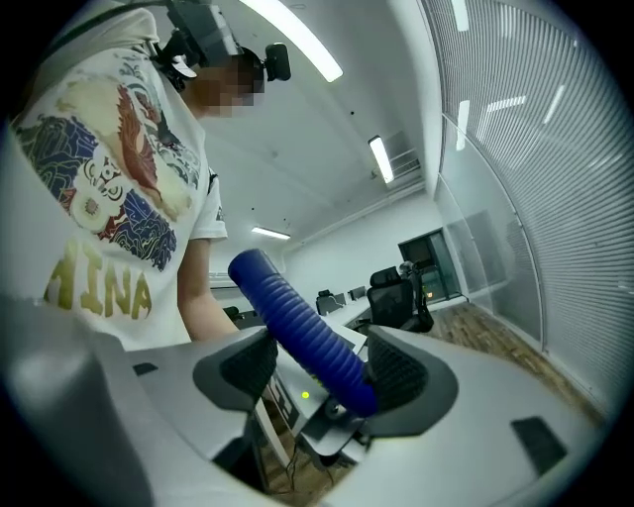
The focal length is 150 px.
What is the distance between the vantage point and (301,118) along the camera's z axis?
195.0 centimetres

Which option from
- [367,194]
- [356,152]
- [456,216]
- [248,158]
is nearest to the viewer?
[456,216]

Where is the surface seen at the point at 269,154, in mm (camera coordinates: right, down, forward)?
(-943, -1826, 2434)

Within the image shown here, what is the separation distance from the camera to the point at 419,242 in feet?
11.439

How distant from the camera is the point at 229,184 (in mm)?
2738

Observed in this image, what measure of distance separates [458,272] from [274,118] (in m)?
4.927

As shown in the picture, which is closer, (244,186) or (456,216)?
(456,216)

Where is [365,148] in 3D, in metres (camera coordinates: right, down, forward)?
(0.944, -2.191, 2.695)

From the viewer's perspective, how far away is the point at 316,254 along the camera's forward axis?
4919 millimetres

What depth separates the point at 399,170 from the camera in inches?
120.23

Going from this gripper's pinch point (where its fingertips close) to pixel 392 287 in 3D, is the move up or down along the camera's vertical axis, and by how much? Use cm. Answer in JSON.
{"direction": "down", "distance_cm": 30.0}

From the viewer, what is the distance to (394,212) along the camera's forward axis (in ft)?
12.071

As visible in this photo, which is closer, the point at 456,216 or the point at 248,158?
the point at 456,216

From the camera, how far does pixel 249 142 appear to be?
6.775ft

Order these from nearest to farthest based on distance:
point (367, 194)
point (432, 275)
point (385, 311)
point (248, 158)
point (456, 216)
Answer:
point (385, 311)
point (456, 216)
point (248, 158)
point (432, 275)
point (367, 194)

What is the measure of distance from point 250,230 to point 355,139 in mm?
3872

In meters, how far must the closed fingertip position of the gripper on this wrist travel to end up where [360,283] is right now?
4.229

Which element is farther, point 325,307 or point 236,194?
point 236,194

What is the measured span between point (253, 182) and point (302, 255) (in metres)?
2.970

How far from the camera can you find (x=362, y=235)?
163.52 inches

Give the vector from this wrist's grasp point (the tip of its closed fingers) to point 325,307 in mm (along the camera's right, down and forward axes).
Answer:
(87, 793, 2077)

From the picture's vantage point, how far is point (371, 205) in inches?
149.75

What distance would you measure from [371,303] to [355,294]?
5.682 ft

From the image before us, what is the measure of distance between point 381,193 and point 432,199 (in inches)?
51.90

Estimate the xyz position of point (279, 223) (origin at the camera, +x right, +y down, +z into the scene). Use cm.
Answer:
(-127.2, -90.7, 456.5)

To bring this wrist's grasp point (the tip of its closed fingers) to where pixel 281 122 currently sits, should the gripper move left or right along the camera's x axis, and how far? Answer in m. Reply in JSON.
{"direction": "left", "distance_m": 0.615}

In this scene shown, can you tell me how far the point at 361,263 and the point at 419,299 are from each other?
8.590 ft
